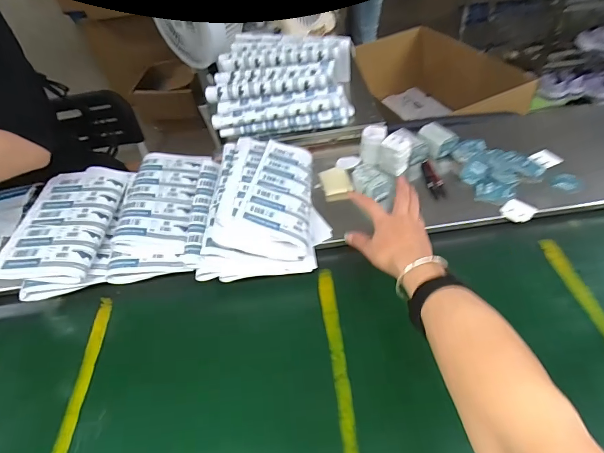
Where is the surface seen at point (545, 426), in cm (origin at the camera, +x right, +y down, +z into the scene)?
(14.0, 11.5, 20.8)

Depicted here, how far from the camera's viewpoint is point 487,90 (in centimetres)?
129.4

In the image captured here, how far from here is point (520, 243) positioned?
1.909 ft

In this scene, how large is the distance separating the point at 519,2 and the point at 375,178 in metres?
2.024

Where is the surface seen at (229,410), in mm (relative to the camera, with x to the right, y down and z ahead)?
(-104, 266, 523)

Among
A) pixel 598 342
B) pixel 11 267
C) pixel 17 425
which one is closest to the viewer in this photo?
pixel 598 342

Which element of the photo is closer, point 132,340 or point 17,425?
point 132,340

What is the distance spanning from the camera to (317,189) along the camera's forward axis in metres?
0.681

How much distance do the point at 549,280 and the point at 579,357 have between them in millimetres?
113

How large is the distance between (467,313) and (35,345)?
832mm

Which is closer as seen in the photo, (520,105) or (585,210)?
(585,210)

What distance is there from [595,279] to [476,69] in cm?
101.3

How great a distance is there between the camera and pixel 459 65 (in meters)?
1.375

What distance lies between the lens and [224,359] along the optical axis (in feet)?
1.820

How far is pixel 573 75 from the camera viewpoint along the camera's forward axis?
1.791 metres

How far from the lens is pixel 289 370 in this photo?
1.865 feet

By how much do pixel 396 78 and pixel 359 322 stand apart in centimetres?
151.9

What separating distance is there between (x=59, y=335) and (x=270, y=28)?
3.177ft

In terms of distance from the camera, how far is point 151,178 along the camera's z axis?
0.677 meters

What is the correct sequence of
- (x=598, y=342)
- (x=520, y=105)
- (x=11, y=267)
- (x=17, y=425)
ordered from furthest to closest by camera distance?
1. (x=520, y=105)
2. (x=17, y=425)
3. (x=11, y=267)
4. (x=598, y=342)

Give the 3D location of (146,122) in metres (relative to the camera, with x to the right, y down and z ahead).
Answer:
(-0.964, -0.644, 2.248)

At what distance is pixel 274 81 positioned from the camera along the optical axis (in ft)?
2.324
